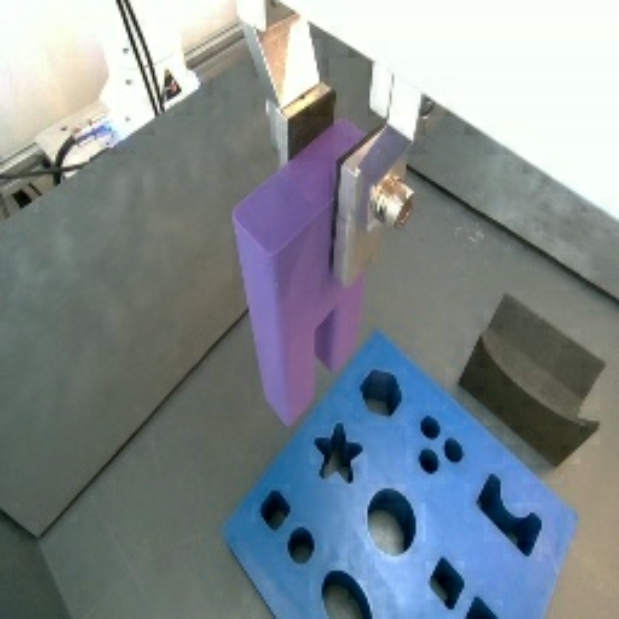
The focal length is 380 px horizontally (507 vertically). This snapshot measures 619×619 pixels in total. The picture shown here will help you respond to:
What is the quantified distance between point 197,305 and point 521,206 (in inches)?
18.72

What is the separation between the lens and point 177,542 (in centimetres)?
37.6

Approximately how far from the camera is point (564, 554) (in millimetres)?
322

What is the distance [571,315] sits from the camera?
49.9cm

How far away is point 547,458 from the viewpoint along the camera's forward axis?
0.409 meters

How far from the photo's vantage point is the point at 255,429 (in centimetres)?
43.2

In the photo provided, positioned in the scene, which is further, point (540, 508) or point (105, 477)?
point (105, 477)

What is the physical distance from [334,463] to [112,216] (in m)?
0.307

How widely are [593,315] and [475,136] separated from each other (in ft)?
0.837

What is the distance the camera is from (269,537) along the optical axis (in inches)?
13.04

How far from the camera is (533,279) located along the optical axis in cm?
52.9

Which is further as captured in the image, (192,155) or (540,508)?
(192,155)

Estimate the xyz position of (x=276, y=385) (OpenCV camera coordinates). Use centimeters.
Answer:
(-1.2, 2.7, 18.6)

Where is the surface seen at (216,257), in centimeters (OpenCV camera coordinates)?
(-10.7, -5.1, 47.4)

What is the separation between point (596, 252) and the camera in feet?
1.681

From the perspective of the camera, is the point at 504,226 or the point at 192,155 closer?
the point at 192,155

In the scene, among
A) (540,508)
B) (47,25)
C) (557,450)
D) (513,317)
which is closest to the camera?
(540,508)

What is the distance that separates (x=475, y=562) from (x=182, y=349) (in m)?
0.345

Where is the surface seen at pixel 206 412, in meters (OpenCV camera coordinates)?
(-0.112, 0.088, 0.442)

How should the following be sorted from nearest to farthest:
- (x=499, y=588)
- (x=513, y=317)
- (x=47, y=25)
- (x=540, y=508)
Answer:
1. (x=499, y=588)
2. (x=540, y=508)
3. (x=513, y=317)
4. (x=47, y=25)

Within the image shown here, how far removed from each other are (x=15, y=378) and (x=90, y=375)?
0.063 metres

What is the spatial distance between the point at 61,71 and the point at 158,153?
1.306 ft

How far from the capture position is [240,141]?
0.485 meters
